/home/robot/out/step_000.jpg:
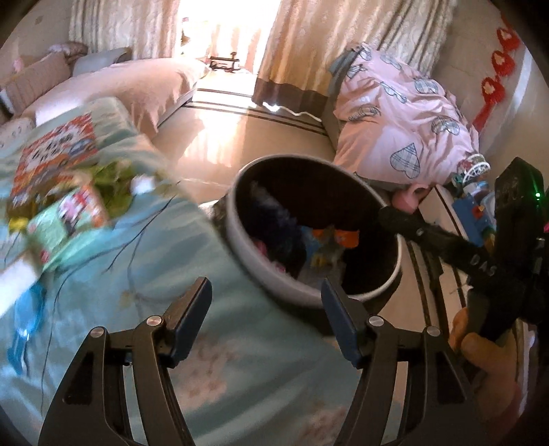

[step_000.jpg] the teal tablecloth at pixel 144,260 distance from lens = 16.5 cm
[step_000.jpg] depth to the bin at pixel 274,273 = 15.3 cm
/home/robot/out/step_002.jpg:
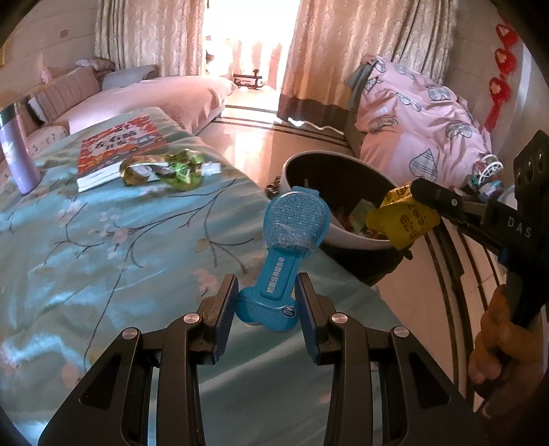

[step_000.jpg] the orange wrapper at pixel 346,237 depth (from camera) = 26.0 cm
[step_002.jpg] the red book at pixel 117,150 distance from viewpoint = 26.9 cm
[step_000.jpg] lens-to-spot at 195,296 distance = 9.1 cm
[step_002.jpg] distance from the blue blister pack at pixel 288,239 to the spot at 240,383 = 11.4 cm
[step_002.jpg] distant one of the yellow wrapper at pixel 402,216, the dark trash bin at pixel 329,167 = the dark trash bin
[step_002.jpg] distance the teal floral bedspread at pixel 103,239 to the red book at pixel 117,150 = 16.5 cm
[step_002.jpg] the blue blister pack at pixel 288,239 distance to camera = 12.8 cm
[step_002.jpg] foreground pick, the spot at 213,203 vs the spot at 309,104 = the spot at 213,203
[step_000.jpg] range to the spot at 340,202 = 29.4 cm
